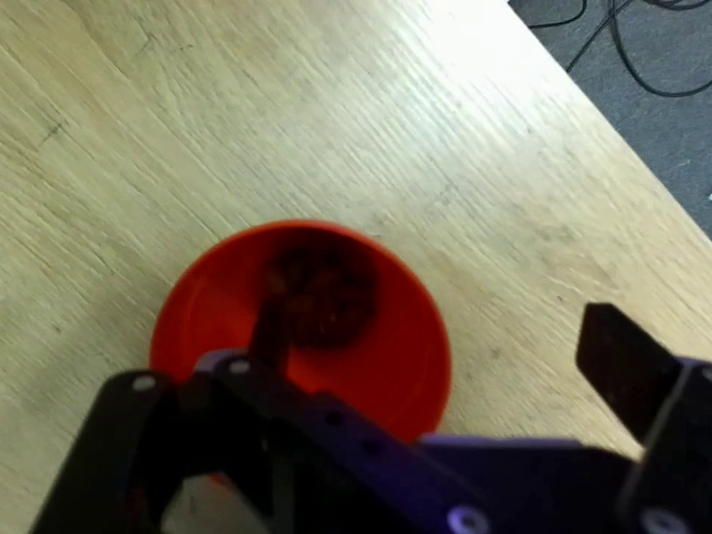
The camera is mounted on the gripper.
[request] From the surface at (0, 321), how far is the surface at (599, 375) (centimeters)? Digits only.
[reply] 27.1
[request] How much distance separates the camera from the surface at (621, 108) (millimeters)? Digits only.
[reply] 1130
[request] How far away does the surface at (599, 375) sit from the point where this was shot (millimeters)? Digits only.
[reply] 153
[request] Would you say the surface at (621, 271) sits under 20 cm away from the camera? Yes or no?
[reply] no
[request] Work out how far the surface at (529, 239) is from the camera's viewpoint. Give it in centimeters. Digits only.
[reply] 26.4
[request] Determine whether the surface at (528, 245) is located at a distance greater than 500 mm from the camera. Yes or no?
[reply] no
